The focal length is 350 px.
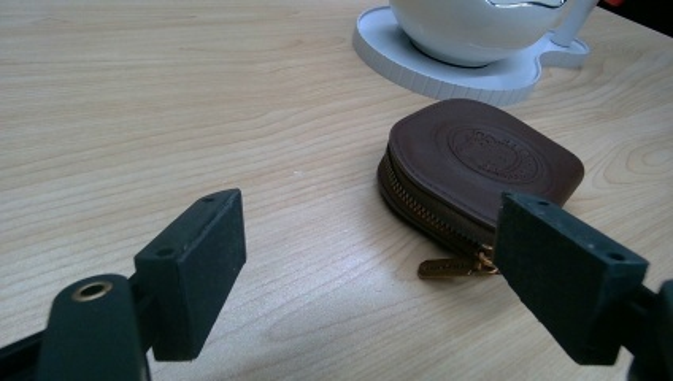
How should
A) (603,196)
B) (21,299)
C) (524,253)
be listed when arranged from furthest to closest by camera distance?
(603,196), (21,299), (524,253)

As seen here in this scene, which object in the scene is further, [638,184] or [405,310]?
[638,184]

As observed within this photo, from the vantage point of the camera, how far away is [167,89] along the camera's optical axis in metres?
0.22

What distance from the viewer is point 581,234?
71 millimetres

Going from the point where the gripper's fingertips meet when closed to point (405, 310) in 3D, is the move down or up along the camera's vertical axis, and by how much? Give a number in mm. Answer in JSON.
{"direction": "down", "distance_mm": 42}

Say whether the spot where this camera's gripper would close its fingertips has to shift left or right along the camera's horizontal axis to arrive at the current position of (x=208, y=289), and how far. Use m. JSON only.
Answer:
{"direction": "left", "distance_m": 0.037}

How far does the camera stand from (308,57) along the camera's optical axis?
0.28 meters

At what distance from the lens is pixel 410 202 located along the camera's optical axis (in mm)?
155

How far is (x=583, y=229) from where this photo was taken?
73mm

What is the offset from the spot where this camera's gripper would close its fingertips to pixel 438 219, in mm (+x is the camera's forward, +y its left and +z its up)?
(34, -34, -5)

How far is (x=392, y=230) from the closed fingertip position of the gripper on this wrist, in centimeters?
6.0

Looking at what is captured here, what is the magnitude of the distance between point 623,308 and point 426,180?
0.09 m

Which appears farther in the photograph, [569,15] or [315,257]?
[569,15]

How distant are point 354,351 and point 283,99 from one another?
6.51 inches

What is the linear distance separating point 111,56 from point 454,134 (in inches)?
9.12

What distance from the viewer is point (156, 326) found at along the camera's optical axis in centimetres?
6.5

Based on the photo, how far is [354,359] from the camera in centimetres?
12.5

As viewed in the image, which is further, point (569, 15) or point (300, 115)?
point (569, 15)

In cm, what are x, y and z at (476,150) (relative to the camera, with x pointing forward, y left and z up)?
(17.3, -7.0, 2.1)

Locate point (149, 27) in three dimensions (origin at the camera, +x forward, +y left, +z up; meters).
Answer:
(0.271, 0.148, 0.129)

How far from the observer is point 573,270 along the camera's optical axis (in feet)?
0.23

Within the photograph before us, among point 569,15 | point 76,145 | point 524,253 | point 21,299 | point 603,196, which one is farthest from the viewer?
point 569,15

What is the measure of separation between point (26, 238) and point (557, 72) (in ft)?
1.39

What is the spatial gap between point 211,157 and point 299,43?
0.16m

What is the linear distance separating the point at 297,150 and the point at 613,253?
15.8cm

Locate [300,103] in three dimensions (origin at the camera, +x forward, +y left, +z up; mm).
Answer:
(231, 24, 58)

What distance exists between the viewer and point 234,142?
0.20 m
